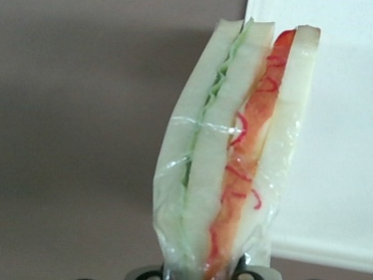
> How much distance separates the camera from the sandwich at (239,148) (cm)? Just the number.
13.2
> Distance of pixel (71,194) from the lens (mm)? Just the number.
345
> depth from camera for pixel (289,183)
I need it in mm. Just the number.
304
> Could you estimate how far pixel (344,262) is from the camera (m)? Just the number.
0.322
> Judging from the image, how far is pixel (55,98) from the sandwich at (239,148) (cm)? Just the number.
22.2
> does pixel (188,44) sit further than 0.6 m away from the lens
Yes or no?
no
